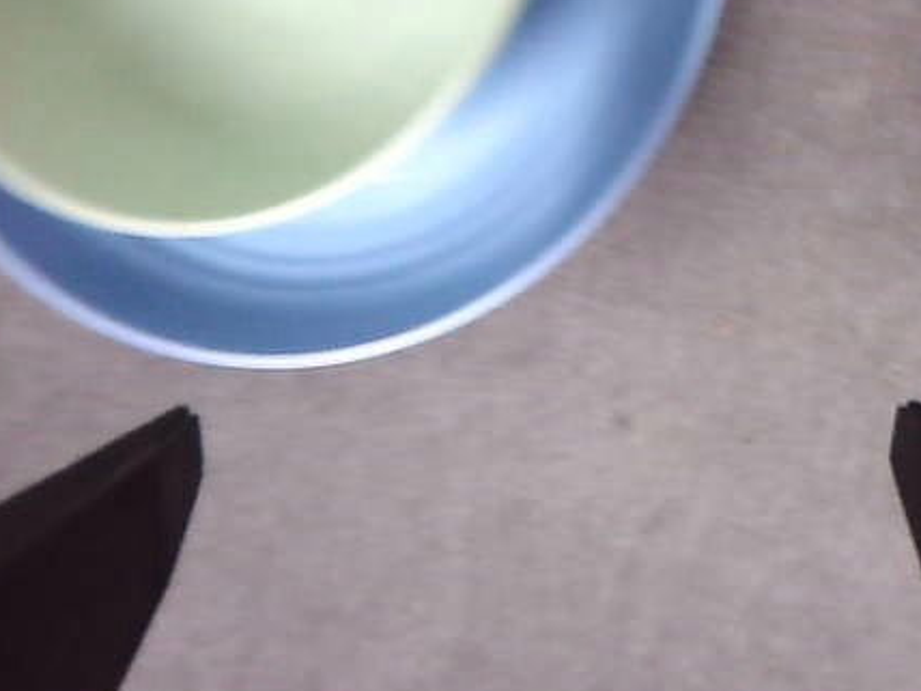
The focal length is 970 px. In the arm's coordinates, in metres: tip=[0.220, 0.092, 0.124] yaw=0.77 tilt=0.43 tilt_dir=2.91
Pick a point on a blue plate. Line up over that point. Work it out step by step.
Blue plate: at (549, 143)
Where the gripper would land: (654, 325)
Gap right in the image ≈ -0.024 m
Gap up in the image ≈ 0.043 m
Image right, in the arm's axes = (cos(yaw), sin(yaw)) = (cos(0.77), sin(0.77)) = (0.718, 0.696)
Image up, in the arm's axes = (-sin(yaw), cos(yaw)) = (-0.696, 0.718)
Move = gap right × image right + gap up × image up = -0.024 × (0.718, 0.696) + 0.043 × (-0.696, 0.718) = (-0.047, 0.014) m
Goal = tip + move = (0.220, 0.092) + (-0.047, 0.014) = (0.173, 0.106) m
Distance to move = √((-0.047)² + 0.014²) = 0.049 m
Lined up before the move (within 0.02 m)? 0.049 ≥ 0.02, so no
